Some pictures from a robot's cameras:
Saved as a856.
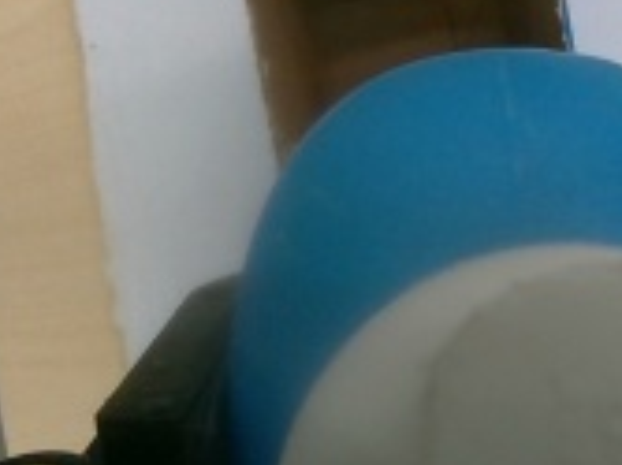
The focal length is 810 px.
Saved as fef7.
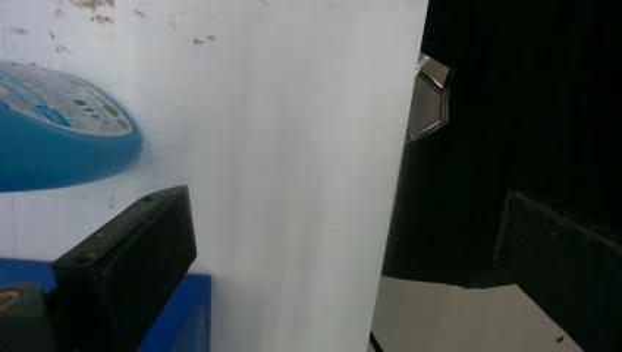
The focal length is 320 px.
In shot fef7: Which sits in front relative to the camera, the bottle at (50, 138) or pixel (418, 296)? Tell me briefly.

The closer one is the bottle at (50, 138).

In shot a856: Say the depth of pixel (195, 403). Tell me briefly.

Looks like 0.08 m.

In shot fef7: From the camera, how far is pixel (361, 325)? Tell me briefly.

The camera is 0.27 m from pixel (361, 325).

